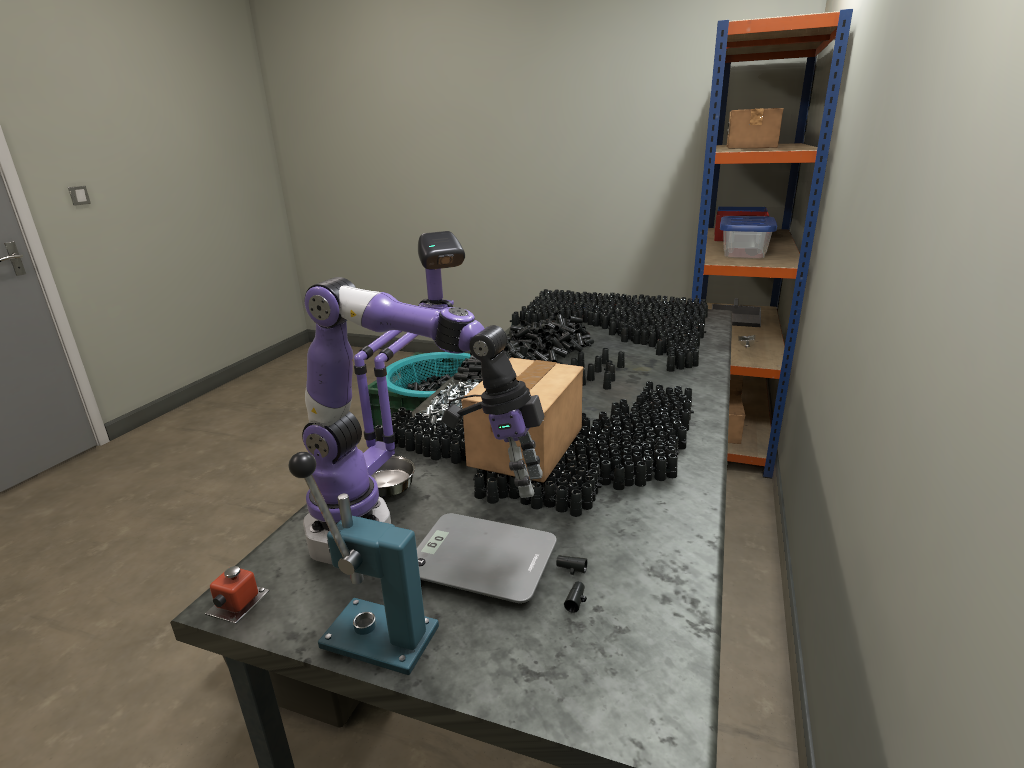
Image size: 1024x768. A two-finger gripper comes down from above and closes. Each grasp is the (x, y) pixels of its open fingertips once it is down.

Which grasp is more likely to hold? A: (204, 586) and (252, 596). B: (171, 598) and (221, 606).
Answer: A

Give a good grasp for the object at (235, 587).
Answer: [[203, 596], [259, 575]]

